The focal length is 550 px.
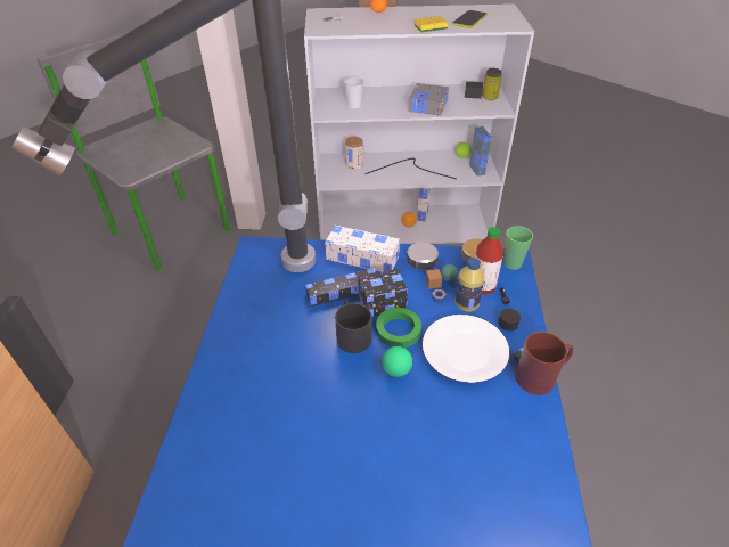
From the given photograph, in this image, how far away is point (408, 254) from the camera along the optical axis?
1502 mm

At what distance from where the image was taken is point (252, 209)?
257.9 centimetres

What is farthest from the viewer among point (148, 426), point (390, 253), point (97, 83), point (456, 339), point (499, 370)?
point (148, 426)

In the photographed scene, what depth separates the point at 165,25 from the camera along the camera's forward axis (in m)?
1.052

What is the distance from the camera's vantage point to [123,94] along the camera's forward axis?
2.364 meters

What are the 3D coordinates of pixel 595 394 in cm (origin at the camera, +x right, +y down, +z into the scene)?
(82.8, 43.6, 197.2)

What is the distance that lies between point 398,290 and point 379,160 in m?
1.287

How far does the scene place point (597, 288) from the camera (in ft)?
7.743

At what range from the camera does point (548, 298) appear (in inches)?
91.44

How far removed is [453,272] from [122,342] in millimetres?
1416

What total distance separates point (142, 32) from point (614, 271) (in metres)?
2.114

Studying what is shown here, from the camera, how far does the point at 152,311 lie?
228.0 centimetres

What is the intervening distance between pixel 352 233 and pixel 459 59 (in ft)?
3.824

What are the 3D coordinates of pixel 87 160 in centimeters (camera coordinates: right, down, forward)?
(-115.2, -47.1, 227.9)

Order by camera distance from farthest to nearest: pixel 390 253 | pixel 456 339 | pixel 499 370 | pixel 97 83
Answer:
pixel 390 253, pixel 456 339, pixel 499 370, pixel 97 83

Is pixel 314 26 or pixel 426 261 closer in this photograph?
pixel 426 261

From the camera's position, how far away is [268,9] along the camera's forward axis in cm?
104.8

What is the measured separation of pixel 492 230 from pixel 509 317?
0.215m

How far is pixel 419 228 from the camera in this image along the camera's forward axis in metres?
2.652

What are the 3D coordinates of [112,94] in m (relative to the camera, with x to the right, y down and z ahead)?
(-1.070, -0.761, 2.327)

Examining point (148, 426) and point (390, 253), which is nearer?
point (390, 253)

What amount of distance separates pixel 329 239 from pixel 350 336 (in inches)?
13.52
